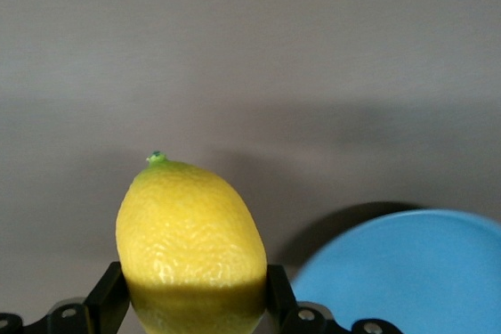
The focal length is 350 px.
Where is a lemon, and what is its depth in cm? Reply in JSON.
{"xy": [191, 250], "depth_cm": 11.7}
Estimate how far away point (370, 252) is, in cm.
24.7
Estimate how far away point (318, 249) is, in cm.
25.8
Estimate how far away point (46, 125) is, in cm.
24.5
